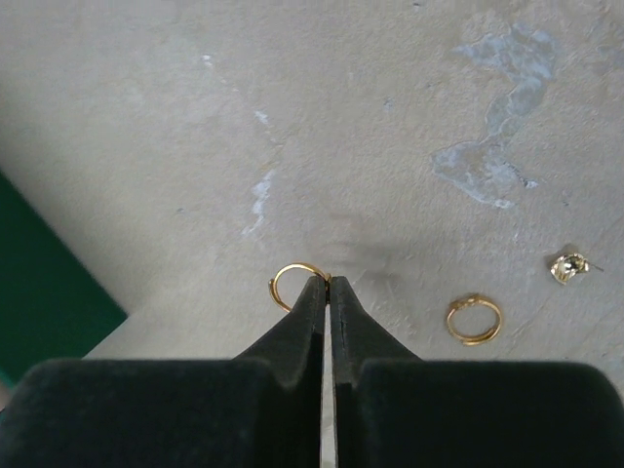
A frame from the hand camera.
Between the spot at pixel <12, 300> and the spot at pixel <574, 369>, the one more in the foreground is the spot at pixel <574, 369>.
In the real scene, the spot at pixel <91, 130> and the spot at pixel <574, 369> are separated by 18.5 cm, point to point.
The direct distance between the spot at pixel <151, 199> and the spot at pixel <607, 285> works out to 18.2 cm.
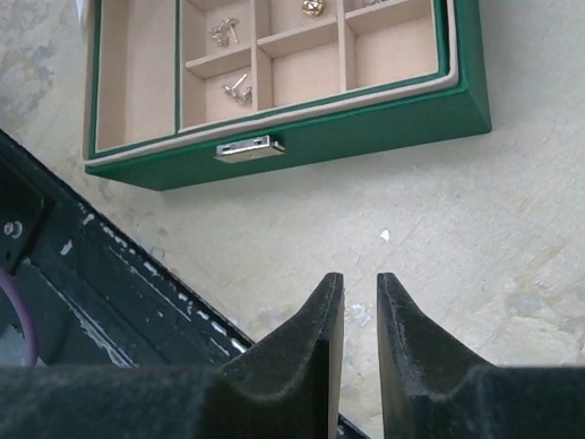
Between the spot at pixel <464, 214> and the spot at pixel <303, 351>, the one more in the foreground is the spot at pixel <303, 351>.
In the real scene, the spot at pixel <303, 351> and the spot at pixel <464, 214> are separated by 18.3 cm, point to point.
The direct distance between the spot at pixel <475, 35> and the spot at pixel <524, 360> works out to 16.1 cm.
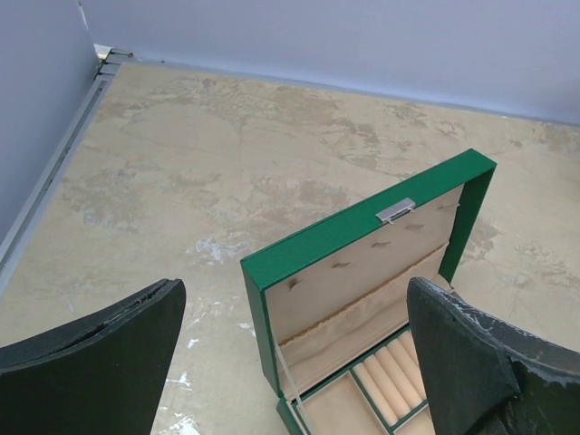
Between the spot at pixel <292, 260> and the spot at pixel <276, 59>, the one more in the foreground is the spot at pixel <292, 260>.
In the real scene, the spot at pixel <276, 59> and the spot at pixel <292, 260> are separated by 54.1 cm, point to point.
The direct distance between the spot at pixel <412, 115> and the spot at pixel <536, 301> works out to 36.3 cm.
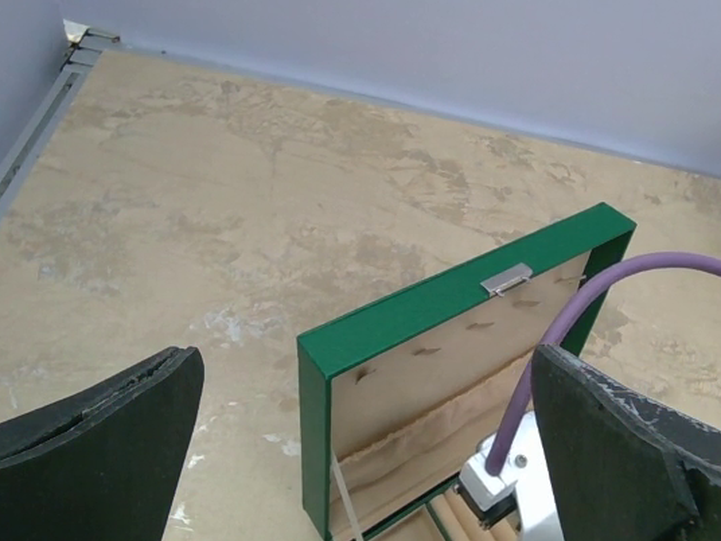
Between the spot at pixel <188, 514> and the spot at pixel <15, 516>, the one more in the foreground is the spot at pixel <15, 516>.
In the real scene, the spot at pixel <682, 323> and the spot at pixel <176, 432> are separated by 61.6 cm, point to point.
The direct distance between the spot at pixel <515, 358> and the spot at pixel <188, 514> works out to 25.8 cm.
